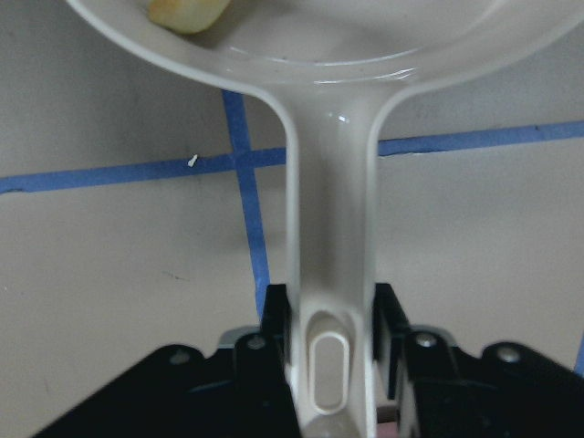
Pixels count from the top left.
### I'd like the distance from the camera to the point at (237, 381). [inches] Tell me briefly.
The depth of the point at (237, 381) is 3.6 in.

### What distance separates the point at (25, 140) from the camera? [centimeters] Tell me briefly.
The distance from the camera to the point at (25, 140) is 22.4 cm.

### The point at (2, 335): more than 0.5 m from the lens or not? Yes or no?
no

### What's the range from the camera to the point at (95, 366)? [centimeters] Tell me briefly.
From the lens, the point at (95, 366) is about 27.3 cm away.

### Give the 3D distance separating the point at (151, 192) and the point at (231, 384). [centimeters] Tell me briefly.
As the crow flies, the point at (151, 192) to the point at (231, 384) is 16.5 cm.

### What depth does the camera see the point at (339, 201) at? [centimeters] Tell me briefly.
The point at (339, 201) sits 15.8 cm from the camera.

